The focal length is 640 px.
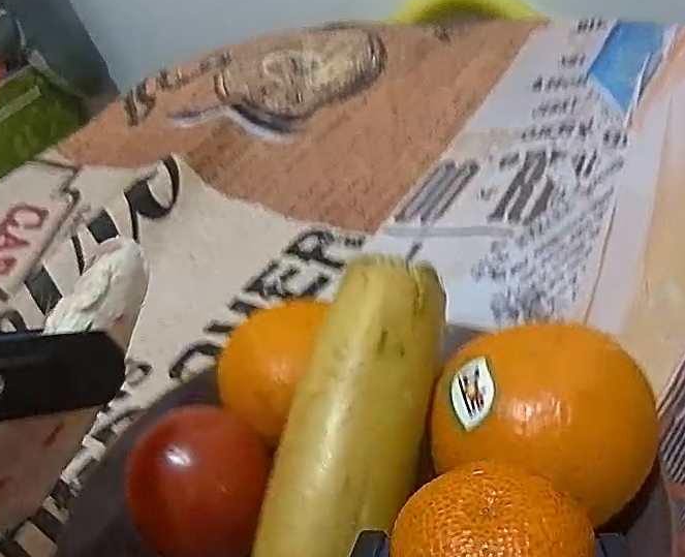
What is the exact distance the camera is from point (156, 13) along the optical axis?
1368mm

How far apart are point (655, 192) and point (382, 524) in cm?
22.0

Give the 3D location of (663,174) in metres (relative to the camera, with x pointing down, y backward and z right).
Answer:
(-0.057, -0.287, 0.155)

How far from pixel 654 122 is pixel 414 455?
26.1cm

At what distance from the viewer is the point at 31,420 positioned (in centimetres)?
13.7

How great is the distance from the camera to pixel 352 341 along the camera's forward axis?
6.57 inches

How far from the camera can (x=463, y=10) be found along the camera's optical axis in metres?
1.119

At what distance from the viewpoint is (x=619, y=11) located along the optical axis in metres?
1.028

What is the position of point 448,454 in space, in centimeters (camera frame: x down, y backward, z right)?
(4.5, -15.8, 2.7)

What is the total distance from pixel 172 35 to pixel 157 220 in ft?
3.901

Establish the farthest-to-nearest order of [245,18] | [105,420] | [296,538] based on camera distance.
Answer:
1. [245,18]
2. [105,420]
3. [296,538]

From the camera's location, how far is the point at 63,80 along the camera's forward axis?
1421 millimetres

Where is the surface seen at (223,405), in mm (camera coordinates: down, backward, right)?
(41, -211, -41)

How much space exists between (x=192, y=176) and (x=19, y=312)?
0.136m

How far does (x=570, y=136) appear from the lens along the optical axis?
1.096 feet

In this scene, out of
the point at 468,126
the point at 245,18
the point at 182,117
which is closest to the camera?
the point at 468,126

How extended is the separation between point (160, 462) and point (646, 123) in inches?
11.81

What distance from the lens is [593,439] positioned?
145mm

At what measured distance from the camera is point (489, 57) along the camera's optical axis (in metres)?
0.452

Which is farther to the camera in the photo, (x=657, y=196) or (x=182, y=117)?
(x=182, y=117)

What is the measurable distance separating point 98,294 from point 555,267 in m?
0.191

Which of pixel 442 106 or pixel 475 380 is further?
pixel 442 106

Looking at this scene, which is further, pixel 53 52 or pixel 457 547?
pixel 53 52
